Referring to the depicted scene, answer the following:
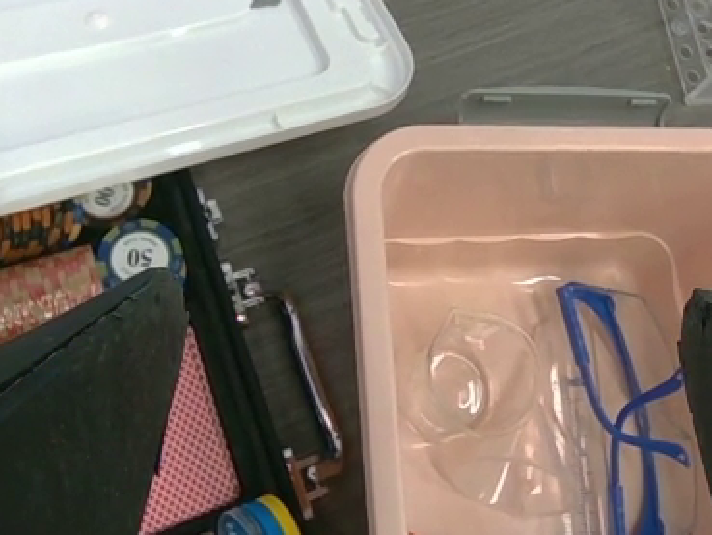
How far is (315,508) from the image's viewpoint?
0.423m

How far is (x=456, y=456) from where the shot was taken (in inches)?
17.53

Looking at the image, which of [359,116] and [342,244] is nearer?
[359,116]

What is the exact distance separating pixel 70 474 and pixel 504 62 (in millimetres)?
456

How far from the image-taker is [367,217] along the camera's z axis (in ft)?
1.058

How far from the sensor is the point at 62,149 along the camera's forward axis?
1.357 feet

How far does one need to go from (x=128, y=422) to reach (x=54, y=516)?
23 mm

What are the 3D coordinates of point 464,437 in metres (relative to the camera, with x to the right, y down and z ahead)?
(0.059, 0.090, 0.449)

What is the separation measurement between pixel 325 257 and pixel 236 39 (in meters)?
0.129

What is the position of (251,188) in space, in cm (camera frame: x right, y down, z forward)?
(-5.6, -4.4, 46.8)

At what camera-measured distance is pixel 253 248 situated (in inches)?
18.11

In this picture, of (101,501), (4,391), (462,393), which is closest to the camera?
(4,391)

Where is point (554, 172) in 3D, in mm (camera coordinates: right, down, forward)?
(90, -42, 366)

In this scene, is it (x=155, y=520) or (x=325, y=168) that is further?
(x=325, y=168)

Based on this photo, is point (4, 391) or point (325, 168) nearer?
point (4, 391)

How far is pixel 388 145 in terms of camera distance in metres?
0.332

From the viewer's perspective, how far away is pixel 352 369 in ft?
1.478

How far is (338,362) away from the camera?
1.480ft

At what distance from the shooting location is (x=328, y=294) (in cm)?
45.9

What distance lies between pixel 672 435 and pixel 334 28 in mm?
293

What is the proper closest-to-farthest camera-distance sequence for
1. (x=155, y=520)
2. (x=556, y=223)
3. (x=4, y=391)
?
1. (x=4, y=391)
2. (x=155, y=520)
3. (x=556, y=223)

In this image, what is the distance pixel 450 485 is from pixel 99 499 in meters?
0.342

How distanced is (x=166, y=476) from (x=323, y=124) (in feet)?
0.602
